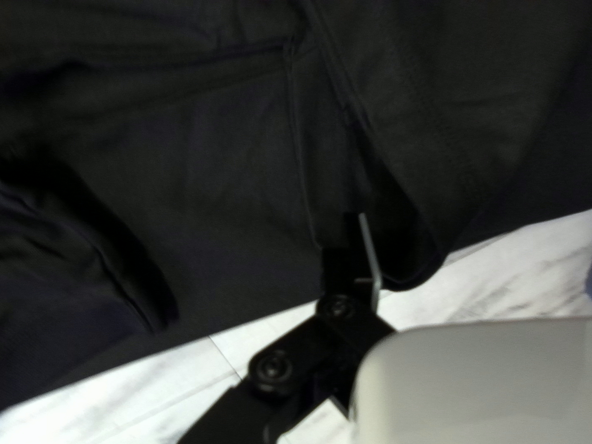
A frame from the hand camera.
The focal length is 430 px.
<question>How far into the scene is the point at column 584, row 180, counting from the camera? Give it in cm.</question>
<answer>23.8</answer>
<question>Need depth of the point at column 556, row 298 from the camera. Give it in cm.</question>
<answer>29.7</answer>
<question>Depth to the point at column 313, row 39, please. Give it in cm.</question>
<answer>18.2</answer>
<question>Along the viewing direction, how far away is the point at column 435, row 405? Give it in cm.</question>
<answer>6.7</answer>
